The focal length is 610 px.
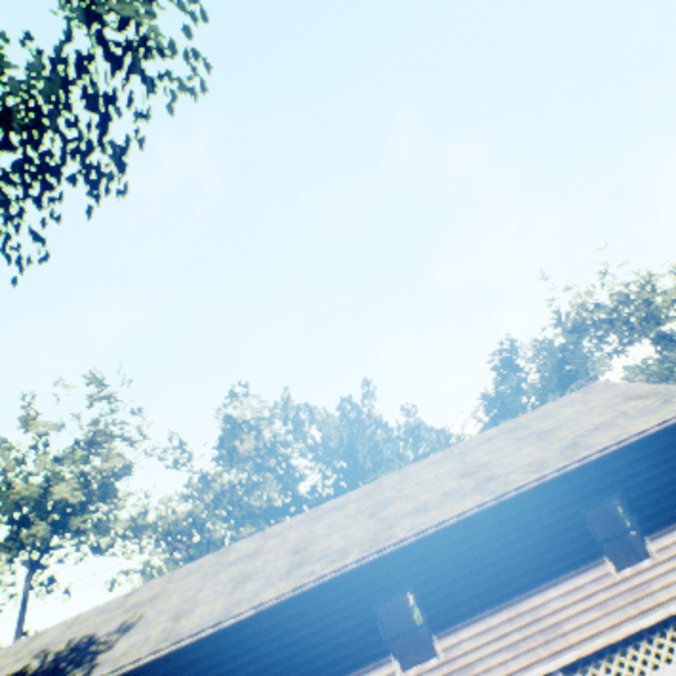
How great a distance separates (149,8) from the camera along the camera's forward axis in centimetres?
1148

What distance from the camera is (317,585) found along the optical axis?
13196mm

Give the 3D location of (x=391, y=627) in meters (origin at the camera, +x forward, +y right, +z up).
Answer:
(21.64, 2.03, -10.69)

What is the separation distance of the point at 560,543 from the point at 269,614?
6.54m

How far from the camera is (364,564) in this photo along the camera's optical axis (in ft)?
43.3

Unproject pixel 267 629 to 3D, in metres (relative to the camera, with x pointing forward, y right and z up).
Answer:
(13.04, -1.48, -6.38)

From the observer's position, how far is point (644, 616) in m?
11.9

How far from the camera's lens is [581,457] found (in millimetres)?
11960

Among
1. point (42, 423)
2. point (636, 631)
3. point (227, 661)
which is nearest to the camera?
point (636, 631)

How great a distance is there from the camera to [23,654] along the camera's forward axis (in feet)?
55.1

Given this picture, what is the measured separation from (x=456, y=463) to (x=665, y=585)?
589 centimetres

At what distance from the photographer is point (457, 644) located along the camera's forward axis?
40.4ft

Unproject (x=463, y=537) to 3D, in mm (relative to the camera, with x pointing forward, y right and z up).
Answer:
(13035, 2821, -4464)

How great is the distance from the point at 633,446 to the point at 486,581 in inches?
176

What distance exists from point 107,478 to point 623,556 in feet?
86.2

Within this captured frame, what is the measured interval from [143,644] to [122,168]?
32.3 ft

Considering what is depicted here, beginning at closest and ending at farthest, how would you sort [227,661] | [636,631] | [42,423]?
1. [636,631]
2. [227,661]
3. [42,423]

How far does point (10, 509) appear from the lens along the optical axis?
27459 mm

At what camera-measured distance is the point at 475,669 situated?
39.6 ft

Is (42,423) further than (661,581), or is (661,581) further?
(42,423)

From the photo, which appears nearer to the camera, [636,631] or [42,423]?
[636,631]

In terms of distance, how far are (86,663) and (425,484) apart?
8.66 metres
